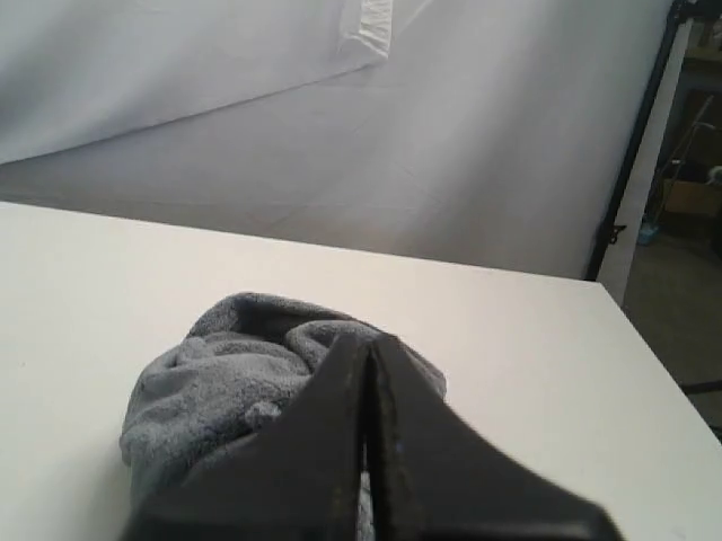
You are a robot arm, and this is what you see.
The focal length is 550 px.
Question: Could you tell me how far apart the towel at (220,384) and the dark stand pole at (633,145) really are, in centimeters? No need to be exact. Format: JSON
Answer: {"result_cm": 101}

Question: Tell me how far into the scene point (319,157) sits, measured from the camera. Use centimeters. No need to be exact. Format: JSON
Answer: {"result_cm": 110}

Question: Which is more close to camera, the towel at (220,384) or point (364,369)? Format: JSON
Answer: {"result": "point (364,369)"}

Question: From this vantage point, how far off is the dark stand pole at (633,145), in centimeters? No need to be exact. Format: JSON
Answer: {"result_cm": 105}

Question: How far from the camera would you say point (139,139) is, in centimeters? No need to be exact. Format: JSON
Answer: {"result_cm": 111}

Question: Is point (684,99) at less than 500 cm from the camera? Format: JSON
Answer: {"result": true}

